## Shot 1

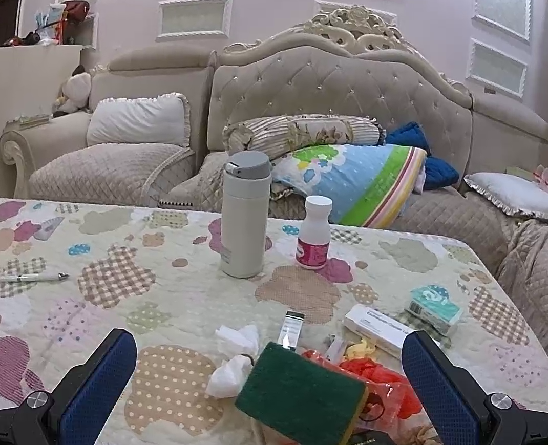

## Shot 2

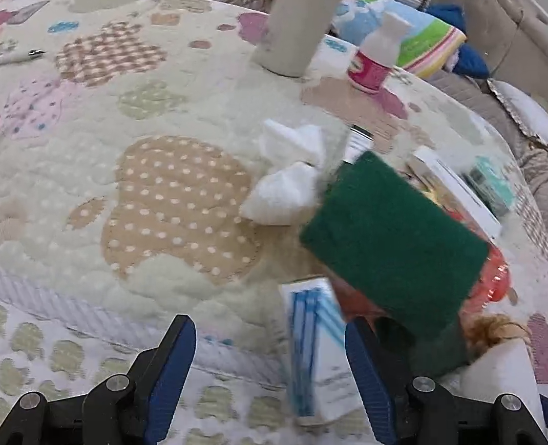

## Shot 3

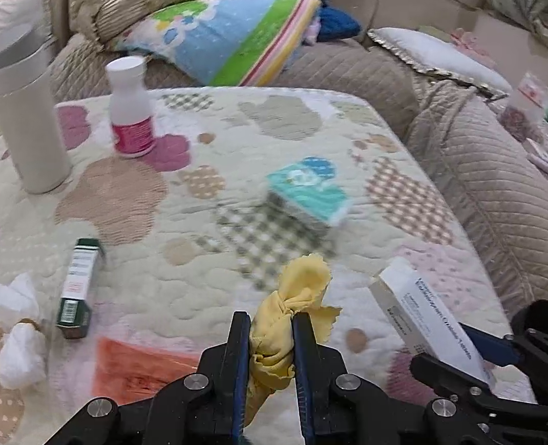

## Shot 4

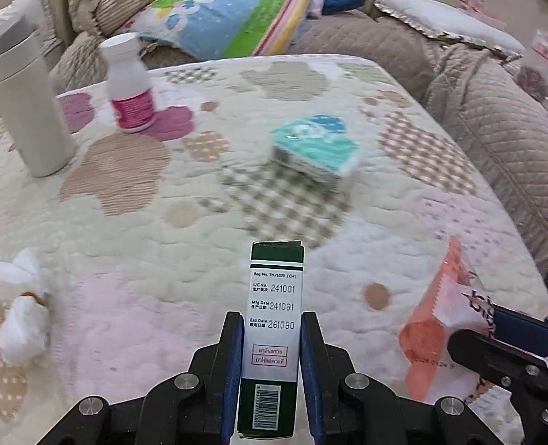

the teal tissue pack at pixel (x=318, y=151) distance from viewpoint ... 260 millimetres
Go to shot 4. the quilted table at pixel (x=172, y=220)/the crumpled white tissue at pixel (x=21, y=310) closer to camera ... The crumpled white tissue
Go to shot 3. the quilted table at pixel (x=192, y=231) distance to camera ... 270 millimetres
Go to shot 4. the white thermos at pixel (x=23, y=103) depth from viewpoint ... 205 millimetres
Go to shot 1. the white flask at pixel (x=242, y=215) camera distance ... 400 millimetres
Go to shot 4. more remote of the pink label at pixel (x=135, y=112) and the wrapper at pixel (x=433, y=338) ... The pink label
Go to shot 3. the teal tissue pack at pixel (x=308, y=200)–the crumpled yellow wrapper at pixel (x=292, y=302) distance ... 167 millimetres
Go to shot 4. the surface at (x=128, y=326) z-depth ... 187 millimetres
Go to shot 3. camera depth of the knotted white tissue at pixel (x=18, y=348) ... 143 millimetres
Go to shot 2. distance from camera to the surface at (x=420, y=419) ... 60 millimetres
